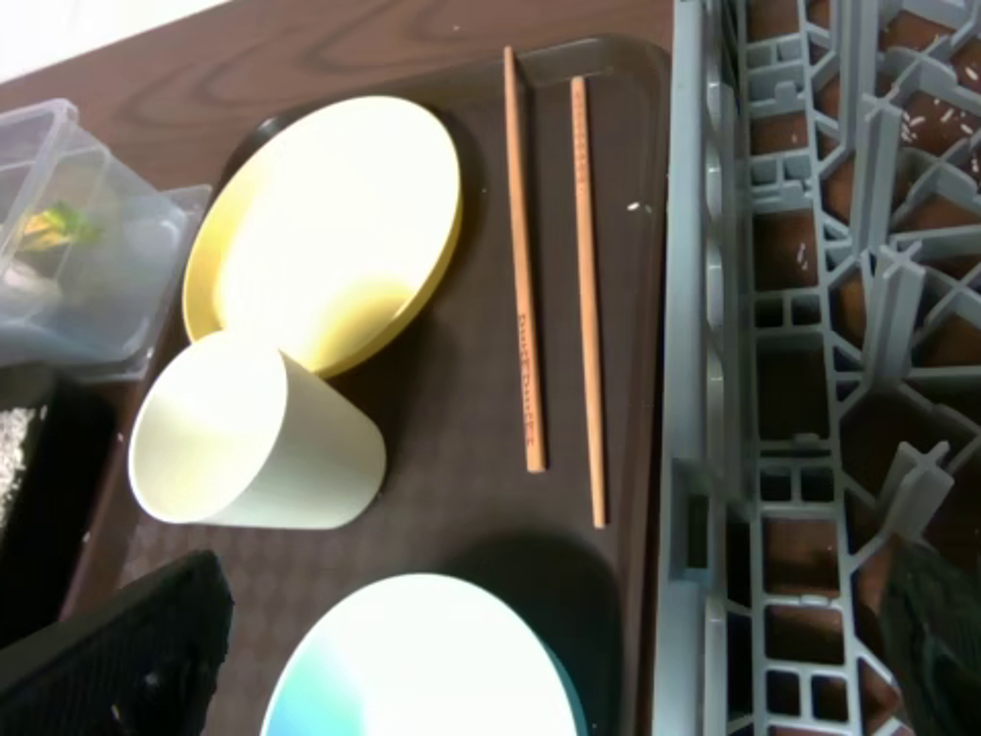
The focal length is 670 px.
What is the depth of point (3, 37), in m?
0.626
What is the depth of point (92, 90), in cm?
59.3
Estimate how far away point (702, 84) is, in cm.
20.9
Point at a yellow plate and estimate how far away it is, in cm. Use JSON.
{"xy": [328, 236], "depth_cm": 38.9}
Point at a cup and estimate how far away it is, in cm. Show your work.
Position in the image: (268, 479)
Edges: (253, 526), (263, 345)
Span in pixels = sqrt((263 - 253)**2 + (526 - 345)**2) = 181 px
Real span ~ 7.0 cm
Distance from the camera = focal length * real span / span in pixels = 670 * 7.0 / 181 = 25.9 cm
